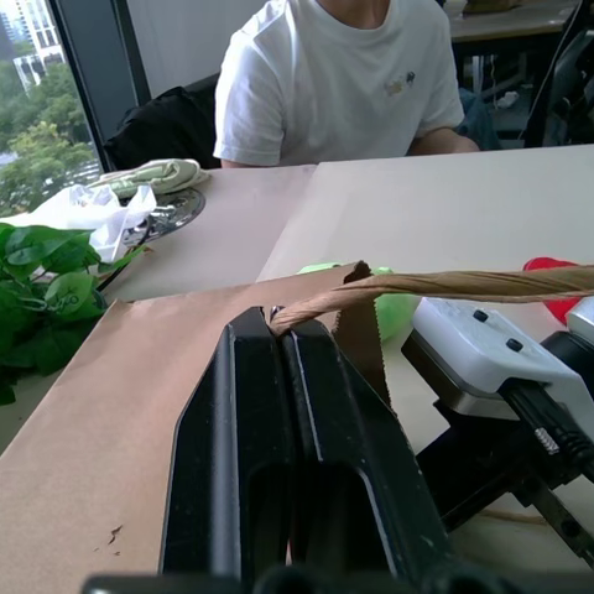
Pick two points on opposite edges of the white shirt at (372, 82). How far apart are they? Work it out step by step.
Physical span ≈ 43.8 cm
Endpoints: (219, 82), (456, 82)
Span in pixels = 456 - 219 = 237 px
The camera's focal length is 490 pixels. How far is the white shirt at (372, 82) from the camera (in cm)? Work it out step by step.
Depth = focal length · physical span / span in pixels = 490 · 43.8 / 237 = 90.6 cm
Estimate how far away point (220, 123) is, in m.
0.841
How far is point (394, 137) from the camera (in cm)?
88.8
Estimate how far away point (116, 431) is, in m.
0.171
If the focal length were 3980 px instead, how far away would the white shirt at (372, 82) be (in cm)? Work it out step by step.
Depth = focal length · physical span / span in pixels = 3980 · 43.8 / 237 = 735.5 cm
